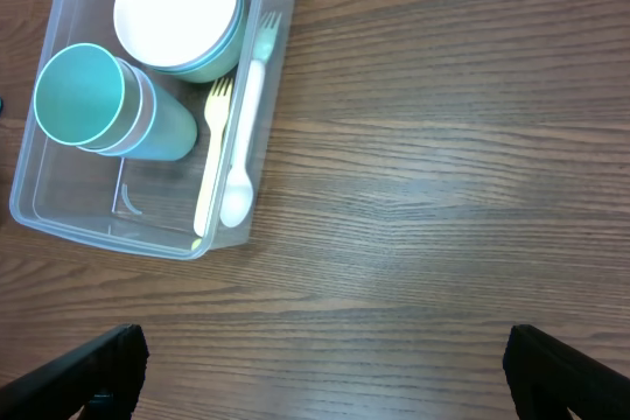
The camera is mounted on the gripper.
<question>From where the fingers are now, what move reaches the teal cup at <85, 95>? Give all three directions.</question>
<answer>left 7.6 in; up 1.1 in; forward 9.6 in</answer>
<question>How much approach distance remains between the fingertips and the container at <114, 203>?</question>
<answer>11.4 in</answer>
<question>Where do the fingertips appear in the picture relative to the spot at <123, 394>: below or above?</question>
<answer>above</answer>
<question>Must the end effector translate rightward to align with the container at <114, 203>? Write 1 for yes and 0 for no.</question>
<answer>0</answer>
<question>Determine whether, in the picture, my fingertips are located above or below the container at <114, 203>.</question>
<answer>below</answer>
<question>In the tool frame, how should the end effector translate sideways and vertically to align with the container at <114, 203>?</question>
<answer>left 8.6 in; down 3.5 in</answer>
